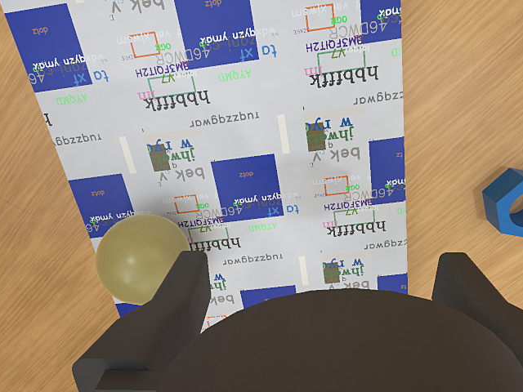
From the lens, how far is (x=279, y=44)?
6.58 inches

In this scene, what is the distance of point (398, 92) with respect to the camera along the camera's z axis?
171 mm

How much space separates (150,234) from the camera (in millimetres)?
174

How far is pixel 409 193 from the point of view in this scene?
0.214 m

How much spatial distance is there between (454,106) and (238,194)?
0.119 metres

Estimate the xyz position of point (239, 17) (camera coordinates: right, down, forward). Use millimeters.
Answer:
(-9, -76, 165)

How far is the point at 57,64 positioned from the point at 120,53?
0.096ft

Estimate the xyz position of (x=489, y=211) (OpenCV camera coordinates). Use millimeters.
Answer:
(126, 8, 206)

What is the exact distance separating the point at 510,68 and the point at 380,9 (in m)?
0.079

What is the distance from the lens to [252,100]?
0.583 ft

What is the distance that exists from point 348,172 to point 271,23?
0.076 meters

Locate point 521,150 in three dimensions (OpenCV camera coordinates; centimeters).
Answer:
(13.9, -2.4, 19.9)

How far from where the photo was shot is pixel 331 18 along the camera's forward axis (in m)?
0.162

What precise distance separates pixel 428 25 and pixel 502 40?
37 millimetres

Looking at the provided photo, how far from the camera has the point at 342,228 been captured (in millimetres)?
199

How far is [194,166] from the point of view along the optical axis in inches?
7.58

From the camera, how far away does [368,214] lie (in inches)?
7.67
